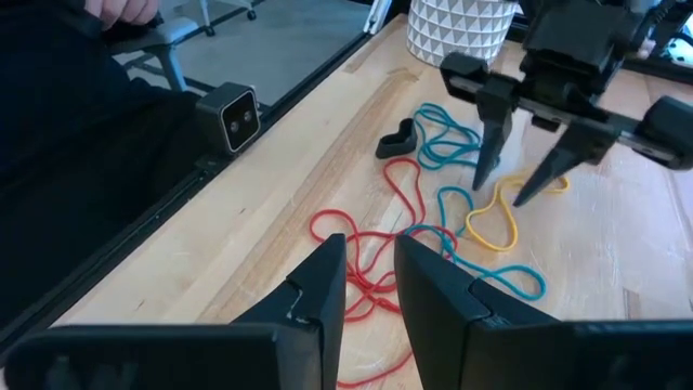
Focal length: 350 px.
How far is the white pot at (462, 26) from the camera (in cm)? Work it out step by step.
Real size ≈ 12.3 cm
Edges: (407, 33), (506, 33)
Size in pixels = 506 − 407 = 99 px
Depth = focal length × real size ÷ size in pixels = 350 × 12.3 ÷ 99 = 43.5 cm
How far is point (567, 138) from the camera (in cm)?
25.0
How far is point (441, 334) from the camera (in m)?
0.073
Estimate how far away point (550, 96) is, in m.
0.256
